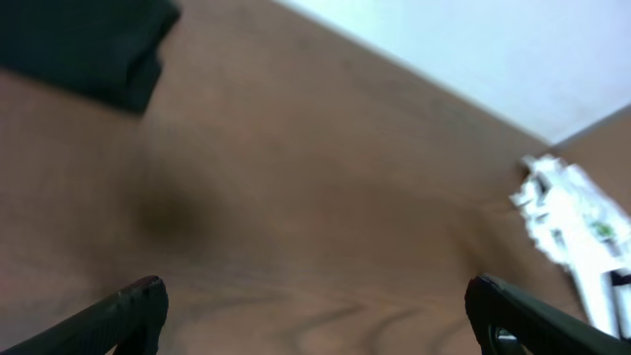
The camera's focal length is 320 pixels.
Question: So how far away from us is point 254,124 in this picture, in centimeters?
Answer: Somewhere near 41.1cm.

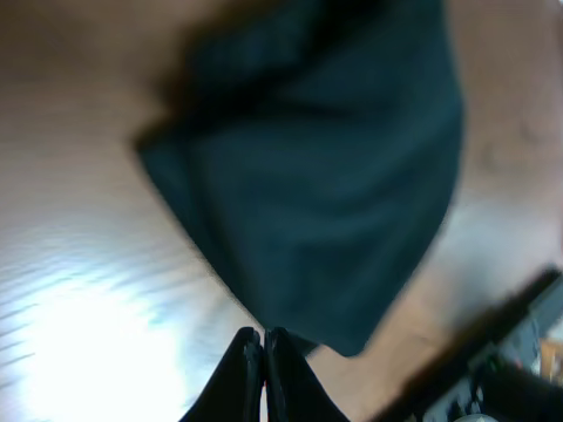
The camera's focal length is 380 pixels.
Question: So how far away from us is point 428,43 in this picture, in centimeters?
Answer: Somewhere near 26.2cm.

